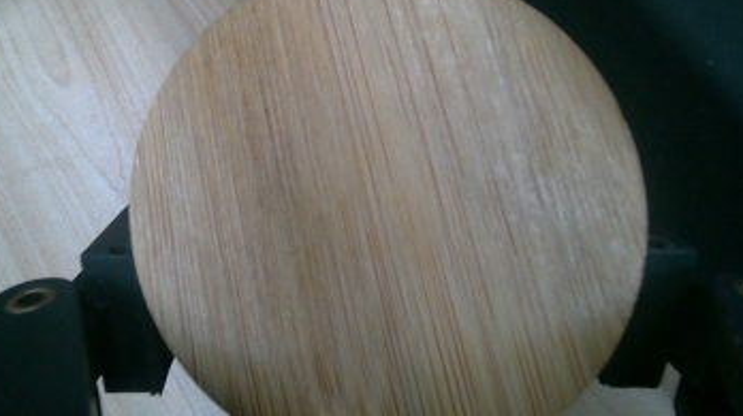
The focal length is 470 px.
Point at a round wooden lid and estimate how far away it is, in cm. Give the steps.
Pixel: (391, 225)
Edge pixels: (133, 187), (643, 187)
Apparent size = 643 − 133 = 510 px
Real size ≈ 6.2 cm
Distance from the camera = focal length × real size / apparent size = 470 × 6.2 / 510 = 5.7 cm
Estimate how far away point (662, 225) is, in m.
0.147
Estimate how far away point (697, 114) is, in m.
0.156
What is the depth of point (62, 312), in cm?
6.6
